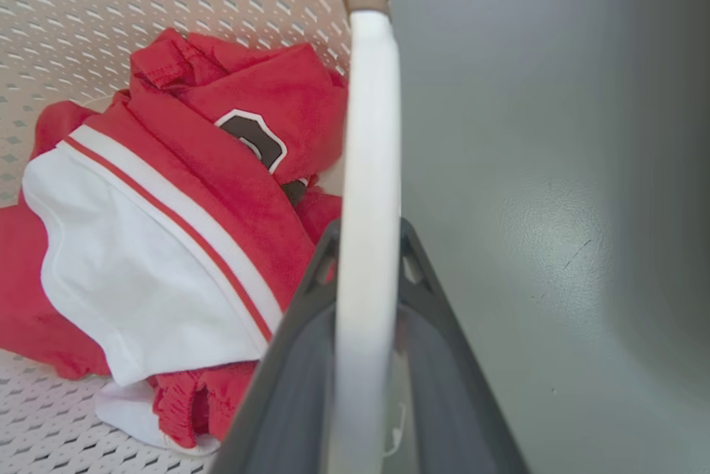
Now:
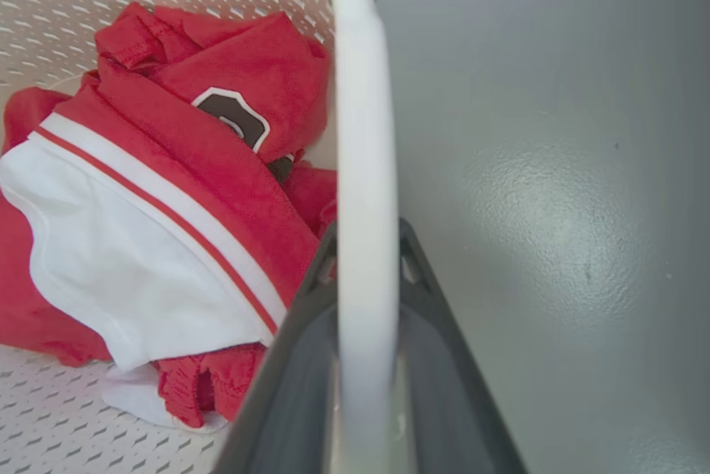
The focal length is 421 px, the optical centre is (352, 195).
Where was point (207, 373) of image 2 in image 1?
[204, 390]
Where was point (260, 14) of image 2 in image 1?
[286, 44]
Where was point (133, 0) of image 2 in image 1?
[169, 26]
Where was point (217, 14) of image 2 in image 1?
[246, 43]
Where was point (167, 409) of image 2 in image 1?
[160, 426]
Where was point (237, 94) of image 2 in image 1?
[259, 117]
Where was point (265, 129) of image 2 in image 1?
[282, 151]
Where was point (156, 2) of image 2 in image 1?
[190, 29]
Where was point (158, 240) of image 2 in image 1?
[169, 251]
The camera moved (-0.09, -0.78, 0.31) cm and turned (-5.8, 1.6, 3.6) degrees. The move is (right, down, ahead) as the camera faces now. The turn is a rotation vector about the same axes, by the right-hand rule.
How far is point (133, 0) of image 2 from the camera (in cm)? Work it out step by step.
Match in image 1: (169, 26)
Lens distortion: small
Corrected for the turn = (169, 26) rotated by (5.8, -1.6, -3.6) degrees = (134, -15)
Shift in y = -15 − 0 = -15 px
Pixels from centre = -15 − 195 = -210 px
Depth = (focal length × move down − pixels from centre × move ahead) / shift = (421 × (-0.78) − (-210) × 0.31) / (-15) = (-328.38 − (-65.1)) / (-15) = -263.28 / (-15) = 17.6 cm
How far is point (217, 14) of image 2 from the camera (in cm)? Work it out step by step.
Match in image 1: (246, 43)
Lens distortion: small
Corrected for the turn = (246, 43) rotated by (5.8, -1.6, -3.6) degrees = (217, -1)
Shift in y = -1 − 14 = -15 px
Pixels from centre = -1 − 195 = -196 px
Depth = (focal length × move down − pixels from centre × move ahead) / shift = (421 × (-0.78) − (-196) × 0.31) / (-15) = (-328.38 − (-60.76)) / (-15) = -267.62 / (-15) = 17.8 cm
